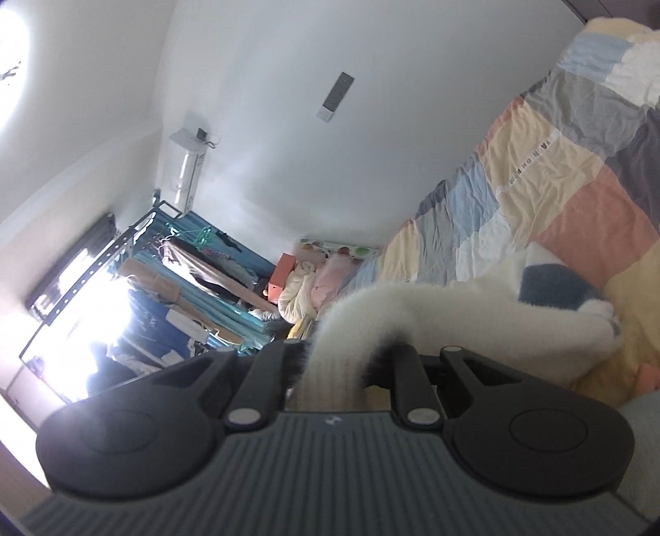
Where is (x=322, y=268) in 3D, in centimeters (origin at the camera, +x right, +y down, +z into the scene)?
(-8.7, 10.3, 228.4)

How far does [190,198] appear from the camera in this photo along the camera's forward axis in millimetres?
2542

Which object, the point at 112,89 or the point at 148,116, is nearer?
the point at 112,89

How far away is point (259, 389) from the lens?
0.220 ft

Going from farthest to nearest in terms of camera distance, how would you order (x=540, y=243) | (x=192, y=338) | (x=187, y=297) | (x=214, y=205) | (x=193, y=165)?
1. (x=214, y=205)
2. (x=193, y=165)
3. (x=187, y=297)
4. (x=192, y=338)
5. (x=540, y=243)

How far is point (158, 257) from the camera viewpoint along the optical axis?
81.17 inches

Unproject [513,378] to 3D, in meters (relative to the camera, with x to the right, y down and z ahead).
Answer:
(0.048, 0.033, 0.067)

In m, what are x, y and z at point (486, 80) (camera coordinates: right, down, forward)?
(0.834, -0.956, 1.339)

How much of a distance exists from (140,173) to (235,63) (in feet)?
4.091

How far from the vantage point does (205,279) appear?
206.9 centimetres

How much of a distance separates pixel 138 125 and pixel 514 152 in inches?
100.05

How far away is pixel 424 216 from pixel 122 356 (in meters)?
1.932

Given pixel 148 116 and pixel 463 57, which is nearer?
pixel 463 57

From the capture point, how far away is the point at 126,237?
6.213 ft

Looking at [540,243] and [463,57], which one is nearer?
[540,243]

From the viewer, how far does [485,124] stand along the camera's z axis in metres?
1.511

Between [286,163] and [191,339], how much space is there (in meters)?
1.341

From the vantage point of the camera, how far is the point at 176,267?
207.3 centimetres

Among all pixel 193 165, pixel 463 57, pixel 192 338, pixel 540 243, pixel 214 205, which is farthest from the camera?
pixel 214 205

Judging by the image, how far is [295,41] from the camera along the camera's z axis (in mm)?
1503

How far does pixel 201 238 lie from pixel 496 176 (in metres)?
2.118

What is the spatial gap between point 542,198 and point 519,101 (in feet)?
1.309

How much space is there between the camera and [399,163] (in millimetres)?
1862
